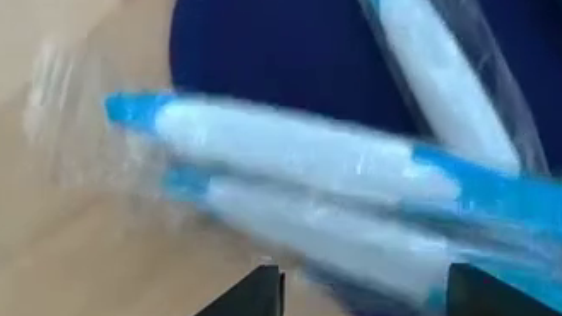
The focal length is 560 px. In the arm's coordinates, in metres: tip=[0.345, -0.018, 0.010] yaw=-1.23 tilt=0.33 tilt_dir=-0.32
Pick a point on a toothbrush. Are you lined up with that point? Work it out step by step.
Toothbrush: pixel (439, 76)
Going straight down, the gripper lands at: (350, 273)
Error right in the picture ≈ 0.019 m
Error up in the picture ≈ 0.042 m
Picture right, in the arm's axes = (cos(yaw), sin(yaw)) = (cos(-1.23), sin(-1.23)) = (0.334, -0.942)
Picture up, in the arm's axes = (-sin(yaw), cos(yaw)) = (0.942, 0.334)
Move = error right · picture right + error up · picture up = 0.019 · (0.334, -0.942) + 0.042 · (0.942, 0.334) = (0.046, -0.004) m
Goal = tip + move = (0.345, -0.018) + (0.046, -0.004) = (0.391, -0.022) m
Distance to move = √(0.046² + (-0.004)²) = 0.046 m
Lined up (within 0.02 m)? 0.046 ≥ 0.02, so no
